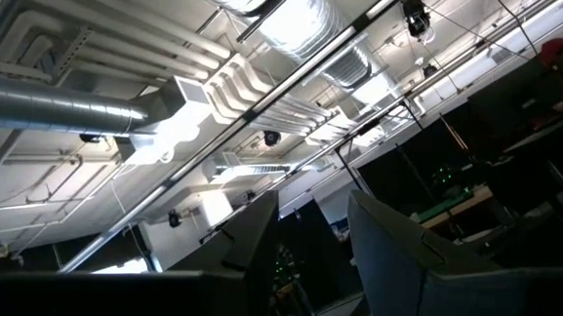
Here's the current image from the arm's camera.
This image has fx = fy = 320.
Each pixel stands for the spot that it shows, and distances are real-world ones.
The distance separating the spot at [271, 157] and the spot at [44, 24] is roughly 358 cm.
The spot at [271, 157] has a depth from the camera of 535 cm.
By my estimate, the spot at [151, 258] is 469 cm from the camera.
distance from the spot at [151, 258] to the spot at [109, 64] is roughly 303 cm
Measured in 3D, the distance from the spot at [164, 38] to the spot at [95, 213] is 297 cm.
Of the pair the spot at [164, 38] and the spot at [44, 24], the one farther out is the spot at [164, 38].
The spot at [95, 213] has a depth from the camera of 450 cm.
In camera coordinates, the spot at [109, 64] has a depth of 272 cm.
